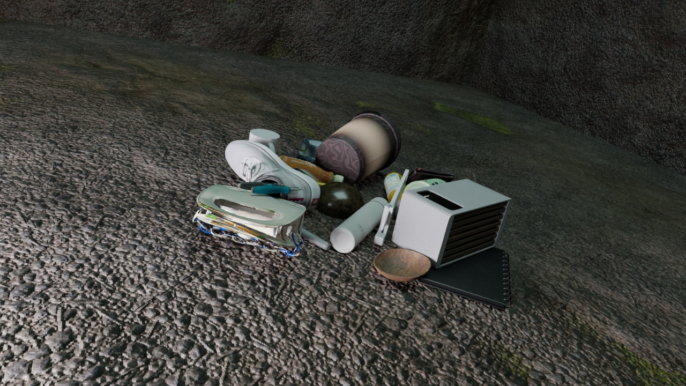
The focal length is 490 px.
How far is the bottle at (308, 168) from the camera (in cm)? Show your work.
Edges: (280, 156), (341, 182)
Actual size parallel to the image plane: about 16.3 cm
Apparent size = sqrt((341 - 280)^2 + (182 - 156)^2) = 66 px
Depth = focal length * actual size / apparent size = 490 * 16.3 / 66 = 121.0 cm
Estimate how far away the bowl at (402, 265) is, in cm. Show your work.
Edges: (373, 264), (431, 264)
Actual size parallel to the image plane: about 10.7 cm
Apparent size = 431 - 373 = 58 px
Depth = focal length * actual size / apparent size = 490 * 10.7 / 58 = 90.4 cm
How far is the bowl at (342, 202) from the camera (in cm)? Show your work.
Edges: (317, 203), (364, 203)
Actual size parallel to the image plane: about 10.7 cm
Apparent size = 364 - 317 = 47 px
Depth = focal length * actual size / apparent size = 490 * 10.7 / 47 = 111.6 cm
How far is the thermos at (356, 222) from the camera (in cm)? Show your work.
Edges: (334, 249), (385, 199)
Actual size parallel to the image plane: about 15.1 cm
Apparent size = sqrt((385 - 334)^2 + (249 - 199)^2) = 71 px
Depth = focal length * actual size / apparent size = 490 * 15.1 / 71 = 104.2 cm
